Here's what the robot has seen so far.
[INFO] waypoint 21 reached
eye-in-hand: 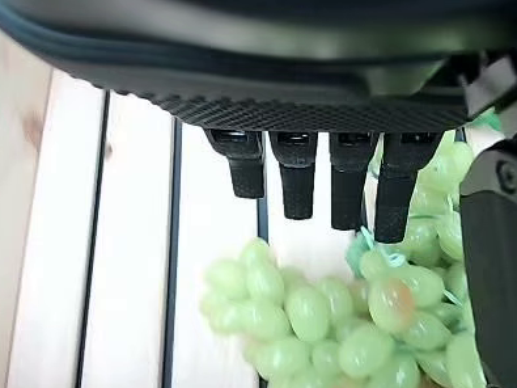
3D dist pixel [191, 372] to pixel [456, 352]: 0.17 metres
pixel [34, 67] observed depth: 0.36 metres
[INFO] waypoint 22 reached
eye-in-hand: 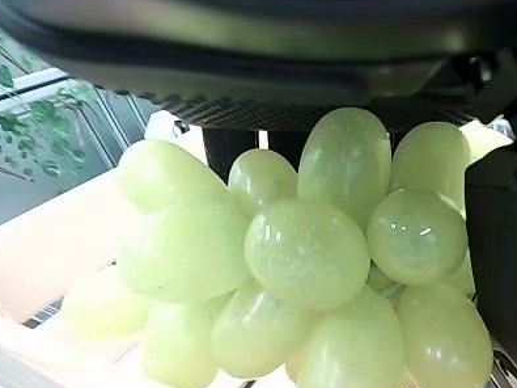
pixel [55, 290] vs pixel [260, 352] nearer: Pixel [260, 352]
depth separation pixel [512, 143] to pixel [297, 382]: 0.02 metres
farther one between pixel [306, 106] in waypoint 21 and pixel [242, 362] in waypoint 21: Pixel [242, 362] in waypoint 21
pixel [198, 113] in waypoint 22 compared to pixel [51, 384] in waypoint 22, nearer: Pixel [198, 113] in waypoint 22
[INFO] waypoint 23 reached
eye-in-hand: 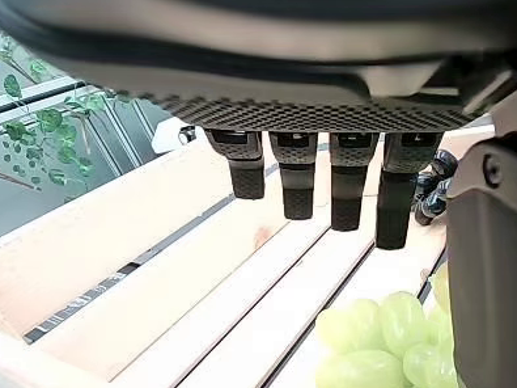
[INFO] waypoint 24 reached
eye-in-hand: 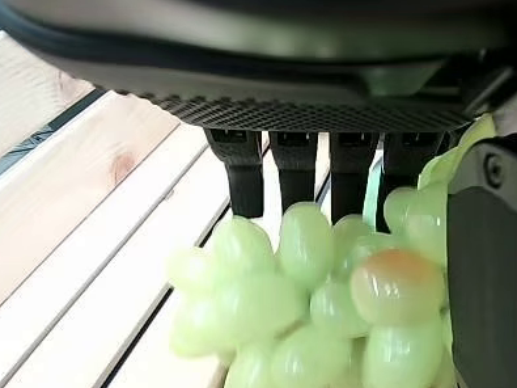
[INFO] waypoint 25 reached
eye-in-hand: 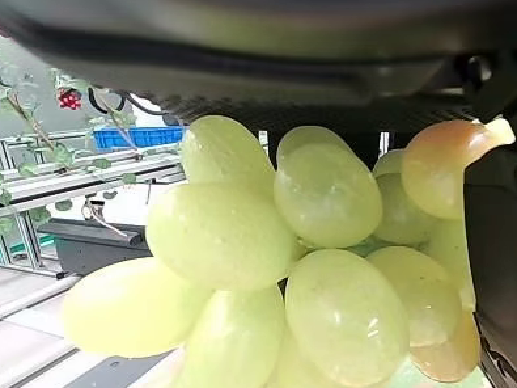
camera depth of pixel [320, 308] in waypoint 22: 0.08 metres
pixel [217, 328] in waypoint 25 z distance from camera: 0.08 metres
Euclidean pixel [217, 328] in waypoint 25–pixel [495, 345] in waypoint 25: 0.06 metres
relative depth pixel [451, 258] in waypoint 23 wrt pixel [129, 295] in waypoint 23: -0.24 metres
